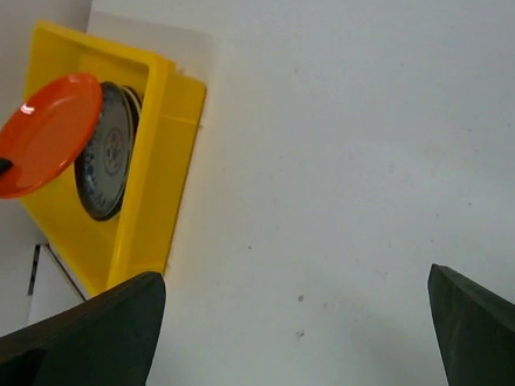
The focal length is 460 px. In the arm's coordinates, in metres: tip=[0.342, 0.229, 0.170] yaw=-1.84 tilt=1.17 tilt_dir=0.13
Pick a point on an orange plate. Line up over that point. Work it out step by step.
Orange plate: pixel (48, 131)
Spot straight below the gripper: (481, 278)
Error right in the image ≈ -0.409 m
Error up in the image ≈ 0.160 m
Image right, in the arm's axes = (cos(yaw), sin(yaw)) = (cos(-1.84), sin(-1.84)) = (-0.266, -0.964)
Image up, in the arm's axes = (-sin(yaw), cos(yaw)) = (0.964, -0.266)
Move = error right × image right + error up × image up = -0.409 × (-0.266, -0.964) + 0.160 × (0.964, -0.266) = (0.263, 0.352) m
Goal = tip + move = (0.342, 0.229) + (0.263, 0.352) = (0.605, 0.581) m
Length of the move = √(0.263² + 0.352²) = 0.439 m
Lined up before the move (within 0.02 m)? 0.439 ≥ 0.02, so no
